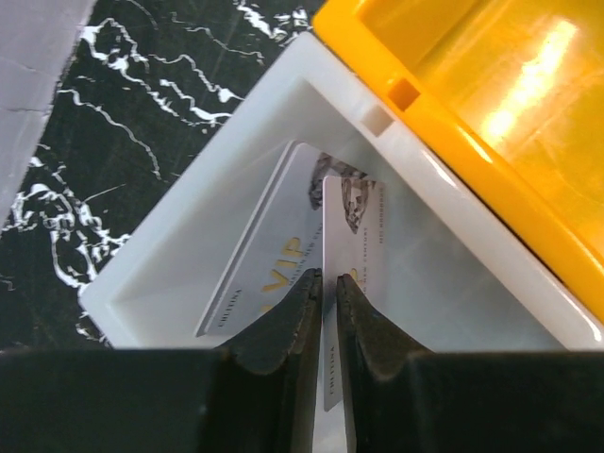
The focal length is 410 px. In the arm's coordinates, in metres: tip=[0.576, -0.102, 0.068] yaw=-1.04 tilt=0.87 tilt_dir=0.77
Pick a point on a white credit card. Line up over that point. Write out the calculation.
White credit card: at (354, 197)
Going straight down, the gripper lands at: (327, 278)
Error right in the image ≈ 0.009 m
Error up in the image ≈ 0.029 m
Image right, in the arm's axes = (cos(yaw), sin(yaw)) = (cos(-1.04), sin(-1.04)) = (0.506, -0.862)
Image up, in the arm's axes = (-sin(yaw), cos(yaw)) = (0.862, 0.506)
Move = error right × image right + error up × image up = 0.009 × (0.506, -0.862) + 0.029 × (0.862, 0.506) = (0.030, 0.007) m
Target = tip + move = (0.576, -0.102) + (0.030, 0.007) = (0.606, -0.095) m
Distance to move = √(0.030² + 0.007²) = 0.031 m
Lined up already (within 0.02 m)? 0.031 ≥ 0.02, so no
